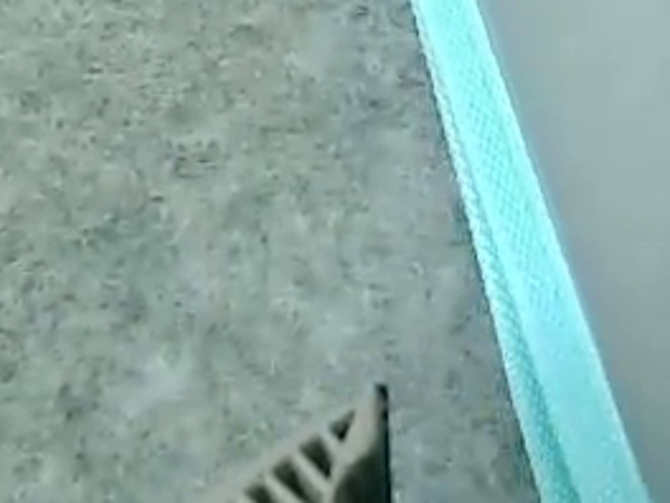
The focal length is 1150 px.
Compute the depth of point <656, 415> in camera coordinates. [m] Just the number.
0.172
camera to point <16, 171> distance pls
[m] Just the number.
0.197
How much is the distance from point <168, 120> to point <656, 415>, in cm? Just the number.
9.3
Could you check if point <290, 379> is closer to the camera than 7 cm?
No.
